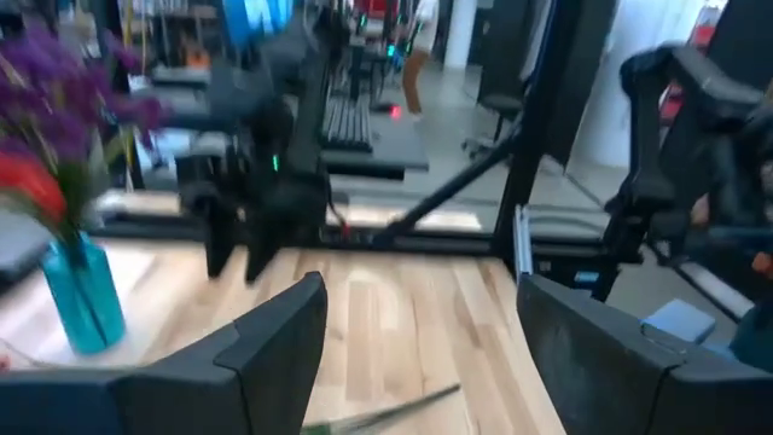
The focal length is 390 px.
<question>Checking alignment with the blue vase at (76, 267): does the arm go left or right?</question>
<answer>Left</answer>
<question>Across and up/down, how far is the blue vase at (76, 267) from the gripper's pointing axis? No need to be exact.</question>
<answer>Left: 0.34 m / down: 0.13 m</answer>
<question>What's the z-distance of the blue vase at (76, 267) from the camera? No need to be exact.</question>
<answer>About 0.40 m</answer>
